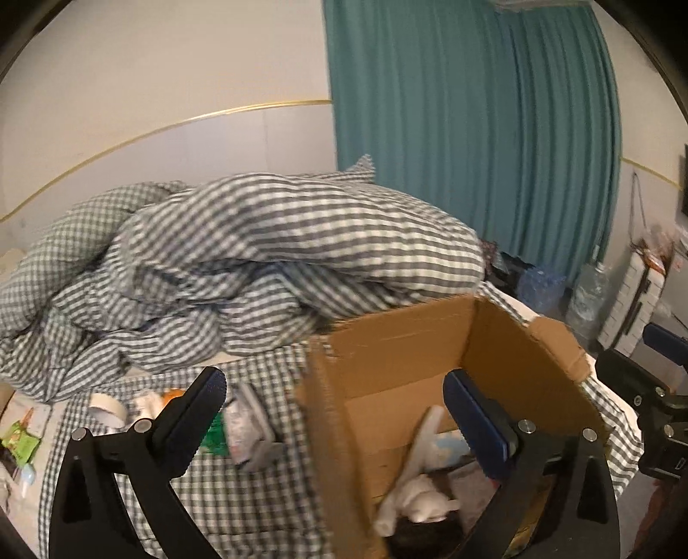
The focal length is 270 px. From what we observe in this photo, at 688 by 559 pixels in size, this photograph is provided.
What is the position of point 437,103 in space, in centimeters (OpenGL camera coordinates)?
(64.7, 119.7, -125.7)

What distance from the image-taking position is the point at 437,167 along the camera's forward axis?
4.933 ft

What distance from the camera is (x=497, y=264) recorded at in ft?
5.919

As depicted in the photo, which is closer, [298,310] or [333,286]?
[333,286]

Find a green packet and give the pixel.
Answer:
(17,439)

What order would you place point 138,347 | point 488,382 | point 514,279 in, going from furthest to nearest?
1. point 514,279
2. point 138,347
3. point 488,382

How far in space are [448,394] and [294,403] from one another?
339mm

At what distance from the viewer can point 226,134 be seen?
997mm

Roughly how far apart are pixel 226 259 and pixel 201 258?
43 millimetres

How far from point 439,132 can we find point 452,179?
35.4 cm

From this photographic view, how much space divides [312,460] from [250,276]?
1.077 ft

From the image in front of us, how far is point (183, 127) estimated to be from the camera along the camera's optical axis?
900mm

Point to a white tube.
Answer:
(108,410)

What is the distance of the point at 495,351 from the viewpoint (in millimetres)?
320

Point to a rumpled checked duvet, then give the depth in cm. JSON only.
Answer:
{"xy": [258, 258], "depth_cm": 41.8}

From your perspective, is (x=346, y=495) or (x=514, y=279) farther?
(x=514, y=279)

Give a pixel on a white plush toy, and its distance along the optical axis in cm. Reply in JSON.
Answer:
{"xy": [419, 503], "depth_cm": 19.4}

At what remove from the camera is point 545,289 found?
4.244 ft

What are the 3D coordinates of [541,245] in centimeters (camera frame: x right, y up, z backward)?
(177.6, 41.9, -173.9)

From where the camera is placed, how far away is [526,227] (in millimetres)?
1846

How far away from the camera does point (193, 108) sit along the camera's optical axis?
0.868 metres

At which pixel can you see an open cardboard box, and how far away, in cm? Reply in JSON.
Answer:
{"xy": [387, 344], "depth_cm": 34.8}
